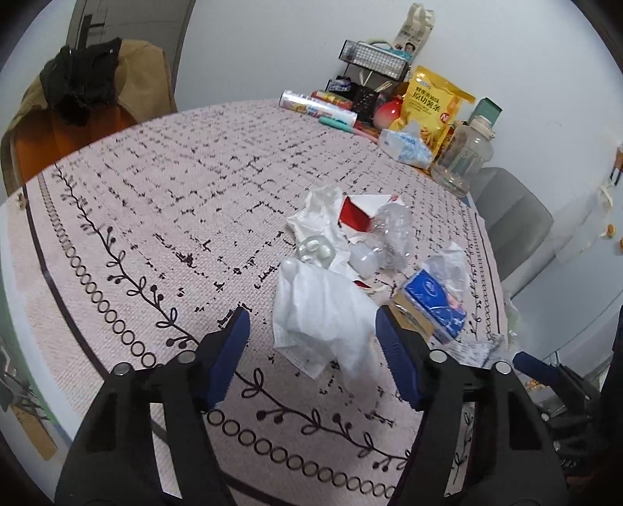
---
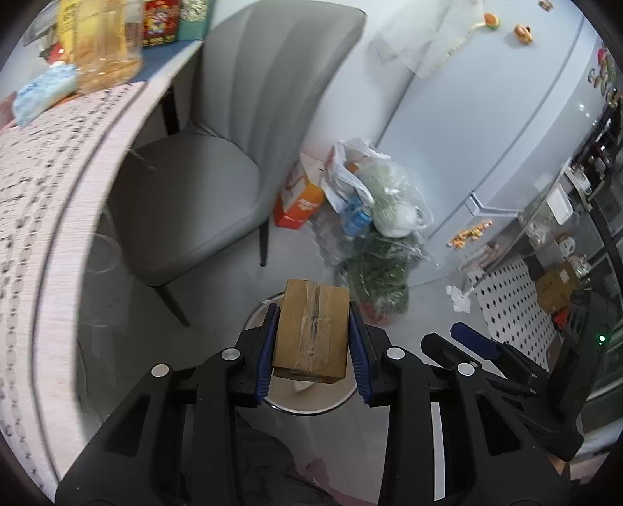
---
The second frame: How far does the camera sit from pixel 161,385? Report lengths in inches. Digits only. 2.2
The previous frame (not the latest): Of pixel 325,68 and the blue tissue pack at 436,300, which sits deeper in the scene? pixel 325,68
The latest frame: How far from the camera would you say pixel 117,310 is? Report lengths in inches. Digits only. 25.7
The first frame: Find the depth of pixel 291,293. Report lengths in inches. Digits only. 5.0
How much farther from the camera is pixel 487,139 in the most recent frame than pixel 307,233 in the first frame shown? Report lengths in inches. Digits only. 10.8
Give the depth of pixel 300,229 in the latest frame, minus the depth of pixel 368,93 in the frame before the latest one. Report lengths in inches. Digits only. 14.2
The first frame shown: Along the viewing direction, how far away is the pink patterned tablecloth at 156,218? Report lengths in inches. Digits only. 7.3
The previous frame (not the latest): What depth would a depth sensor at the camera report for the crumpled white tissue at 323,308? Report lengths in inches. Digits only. 4.9
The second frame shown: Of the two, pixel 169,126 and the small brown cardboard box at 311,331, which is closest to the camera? small brown cardboard box at 311,331
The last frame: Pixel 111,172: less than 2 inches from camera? Nope
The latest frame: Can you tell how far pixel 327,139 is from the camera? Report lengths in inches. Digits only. 36.2
